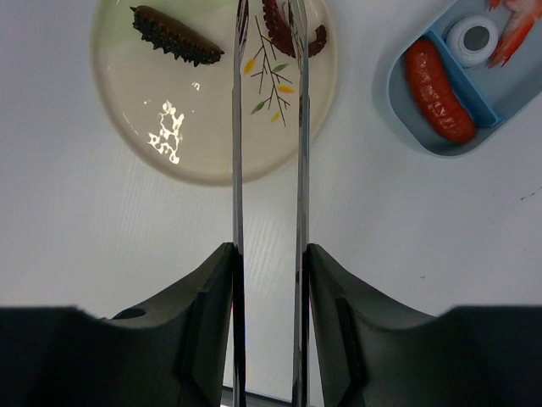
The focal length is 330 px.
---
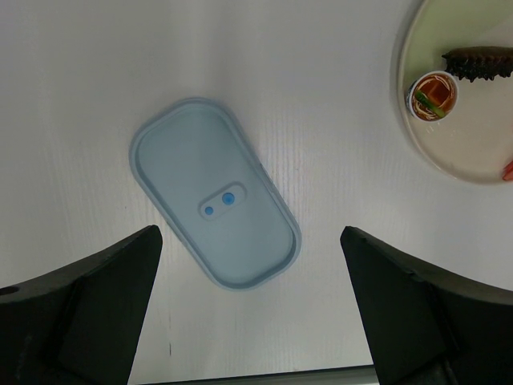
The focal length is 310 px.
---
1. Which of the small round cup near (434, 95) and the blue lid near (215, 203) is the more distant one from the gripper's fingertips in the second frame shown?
the small round cup
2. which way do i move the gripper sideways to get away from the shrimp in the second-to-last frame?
left
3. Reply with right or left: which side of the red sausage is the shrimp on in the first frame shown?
right
